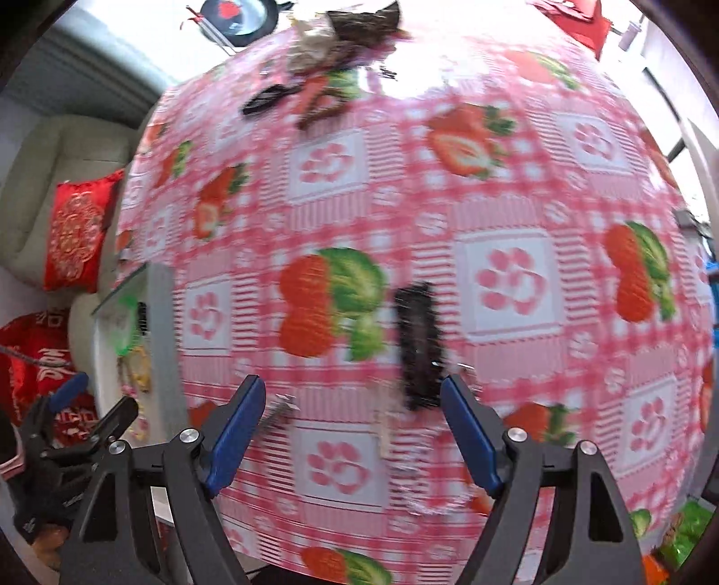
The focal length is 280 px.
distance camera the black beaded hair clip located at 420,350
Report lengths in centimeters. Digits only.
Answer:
16.7
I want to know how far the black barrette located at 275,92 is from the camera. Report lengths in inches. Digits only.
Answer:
10.0
